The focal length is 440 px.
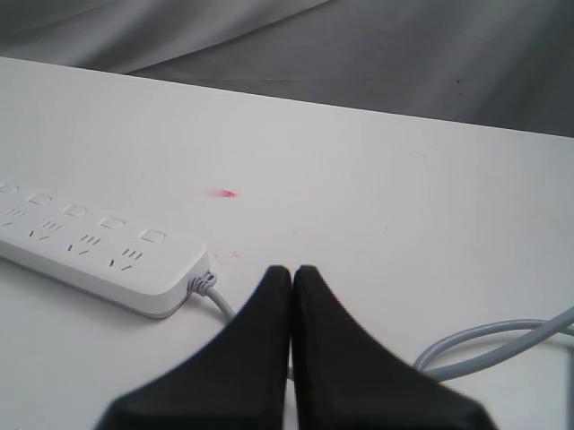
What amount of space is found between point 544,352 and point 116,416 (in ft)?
1.152

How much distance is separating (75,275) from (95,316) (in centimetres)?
3.5

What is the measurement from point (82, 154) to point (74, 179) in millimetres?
59

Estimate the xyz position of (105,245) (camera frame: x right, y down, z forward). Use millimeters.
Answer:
(-145, 39, 356)

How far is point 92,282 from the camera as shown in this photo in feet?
1.085

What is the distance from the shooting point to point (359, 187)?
501mm

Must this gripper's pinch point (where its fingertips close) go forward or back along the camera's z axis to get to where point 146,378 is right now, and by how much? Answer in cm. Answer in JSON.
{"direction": "forward", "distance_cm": 17.2}

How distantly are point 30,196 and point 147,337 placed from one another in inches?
7.72

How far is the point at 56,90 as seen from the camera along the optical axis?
715 millimetres

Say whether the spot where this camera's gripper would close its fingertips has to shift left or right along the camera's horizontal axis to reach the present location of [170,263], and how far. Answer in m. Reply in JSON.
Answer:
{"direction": "left", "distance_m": 0.089}

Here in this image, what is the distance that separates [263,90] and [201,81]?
0.612ft

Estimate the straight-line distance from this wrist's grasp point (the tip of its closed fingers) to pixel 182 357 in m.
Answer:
0.214

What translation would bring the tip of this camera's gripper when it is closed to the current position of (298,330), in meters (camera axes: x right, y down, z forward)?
(0.001, -0.004, -0.023)

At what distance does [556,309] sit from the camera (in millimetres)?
358

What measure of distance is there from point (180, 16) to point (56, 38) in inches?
15.65

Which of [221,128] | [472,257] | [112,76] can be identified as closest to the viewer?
[472,257]

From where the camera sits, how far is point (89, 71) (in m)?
0.795

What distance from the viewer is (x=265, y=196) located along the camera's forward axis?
0.478 meters

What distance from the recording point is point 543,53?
3.271 ft

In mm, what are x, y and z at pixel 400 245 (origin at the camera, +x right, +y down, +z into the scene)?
(108, 46, 417)

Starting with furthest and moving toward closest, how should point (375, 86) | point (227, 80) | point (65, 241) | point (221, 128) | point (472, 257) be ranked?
point (227, 80)
point (375, 86)
point (221, 128)
point (472, 257)
point (65, 241)

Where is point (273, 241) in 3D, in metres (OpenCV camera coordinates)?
(-0.013, 0.043, 0.416)

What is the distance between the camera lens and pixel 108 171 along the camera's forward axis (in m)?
0.510

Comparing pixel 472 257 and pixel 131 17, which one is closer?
pixel 472 257

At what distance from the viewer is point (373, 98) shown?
3.820ft

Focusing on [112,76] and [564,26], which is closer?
[112,76]

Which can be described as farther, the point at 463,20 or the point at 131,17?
the point at 131,17
